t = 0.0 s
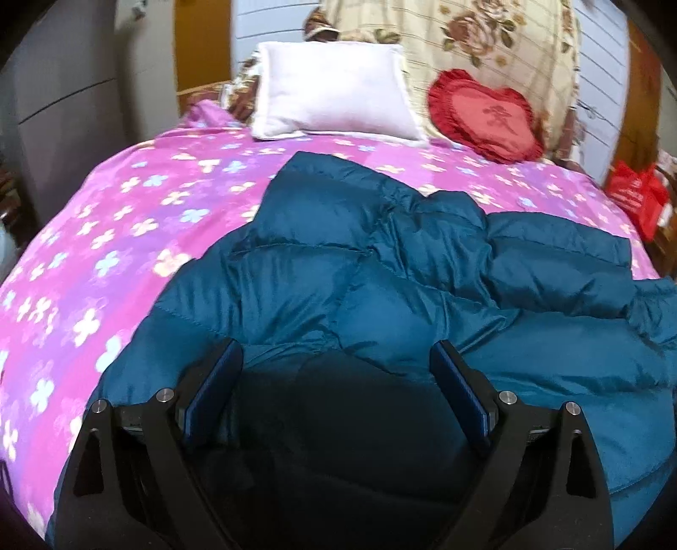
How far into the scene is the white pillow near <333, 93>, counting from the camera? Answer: Depth: 49.3 centimeters.
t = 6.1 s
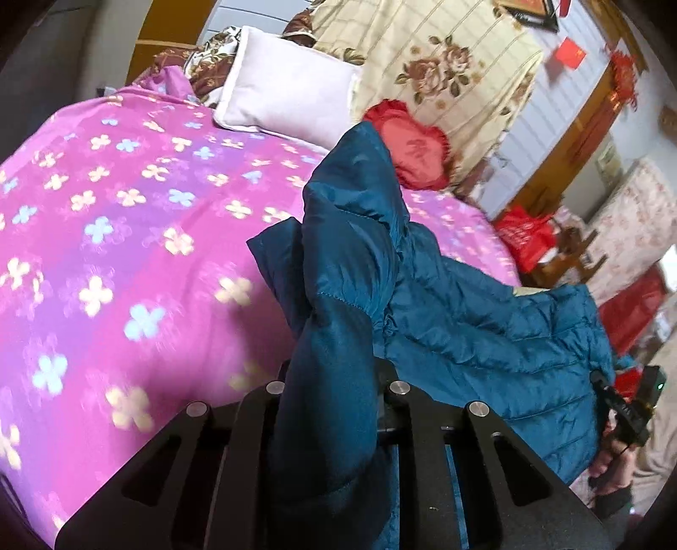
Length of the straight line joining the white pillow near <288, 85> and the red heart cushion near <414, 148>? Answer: That's roughly 55.6 centimeters.
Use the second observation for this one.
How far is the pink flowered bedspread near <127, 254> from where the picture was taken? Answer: It's 20.4 centimeters away.
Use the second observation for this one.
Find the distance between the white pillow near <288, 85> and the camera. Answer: Somewhere near 53.8 centimeters.
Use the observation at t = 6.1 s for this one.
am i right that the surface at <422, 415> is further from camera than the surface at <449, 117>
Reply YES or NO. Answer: NO
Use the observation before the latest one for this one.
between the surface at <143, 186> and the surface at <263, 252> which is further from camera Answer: It's the surface at <143, 186>.
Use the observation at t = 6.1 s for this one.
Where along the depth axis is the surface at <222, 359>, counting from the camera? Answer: That's 19.8 centimeters.
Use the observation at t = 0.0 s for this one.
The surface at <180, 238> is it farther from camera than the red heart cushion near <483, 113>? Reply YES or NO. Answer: NO
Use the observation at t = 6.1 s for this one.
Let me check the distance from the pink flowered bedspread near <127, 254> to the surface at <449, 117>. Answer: It comes to 116.3 centimeters.
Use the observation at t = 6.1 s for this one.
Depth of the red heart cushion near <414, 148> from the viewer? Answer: Looks like 88.7 centimeters.
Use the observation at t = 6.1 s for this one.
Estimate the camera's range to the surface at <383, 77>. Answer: Around 73.5 centimeters.
